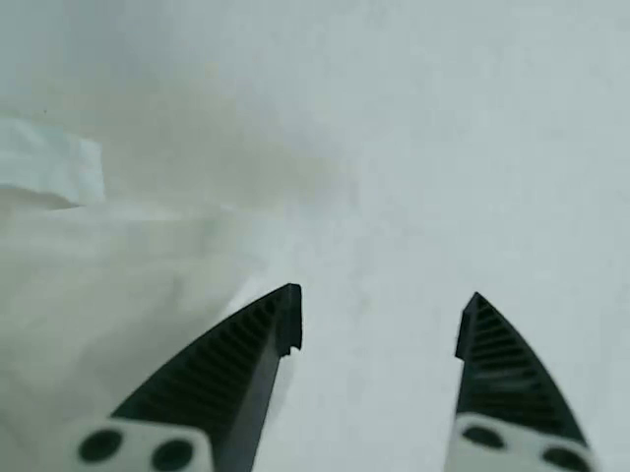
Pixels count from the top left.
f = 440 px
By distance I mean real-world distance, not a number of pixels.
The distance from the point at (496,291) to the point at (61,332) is 186 millimeters.
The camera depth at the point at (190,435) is 76 millimeters.
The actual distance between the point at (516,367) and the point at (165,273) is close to 143 millimeters.
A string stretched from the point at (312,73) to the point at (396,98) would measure 38 millimeters.
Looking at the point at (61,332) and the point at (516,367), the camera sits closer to the point at (516,367).
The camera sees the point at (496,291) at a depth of 196 millimeters.
